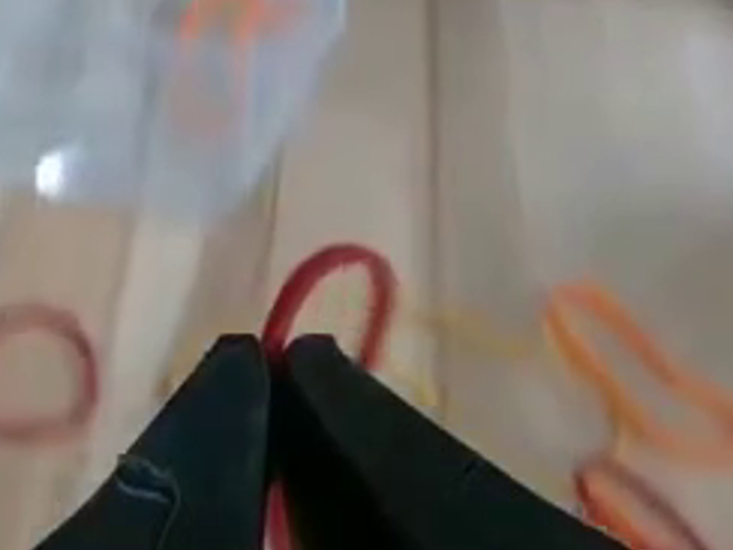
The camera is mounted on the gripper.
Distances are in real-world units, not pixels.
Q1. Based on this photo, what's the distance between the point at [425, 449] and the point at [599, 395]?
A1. It's about 24.8 centimetres.

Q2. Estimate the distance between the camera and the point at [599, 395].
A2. It's 31.9 centimetres away.

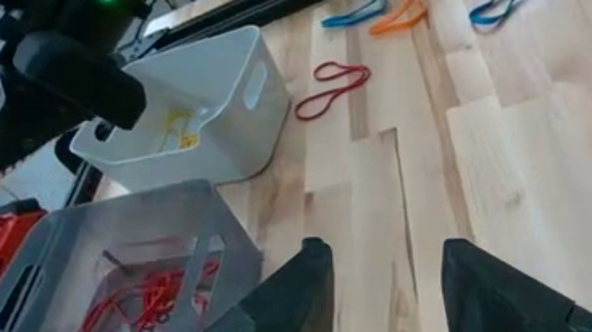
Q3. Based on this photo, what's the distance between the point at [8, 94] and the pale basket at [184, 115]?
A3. It's about 31.3 centimetres.

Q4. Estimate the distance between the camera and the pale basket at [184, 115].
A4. It's 62.8 centimetres away.

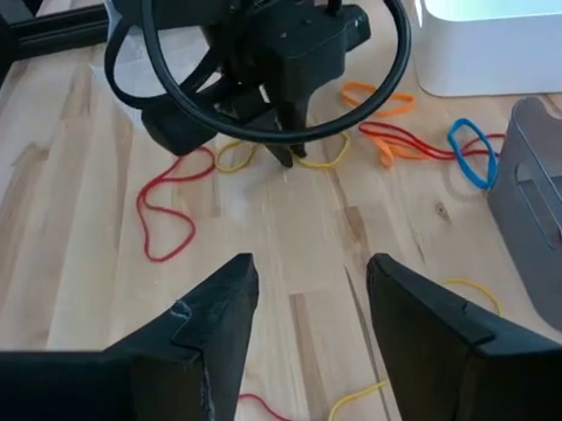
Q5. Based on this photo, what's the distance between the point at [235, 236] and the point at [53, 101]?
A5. It's about 31.7 centimetres.

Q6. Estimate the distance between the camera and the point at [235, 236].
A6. It's 30.5 centimetres away.

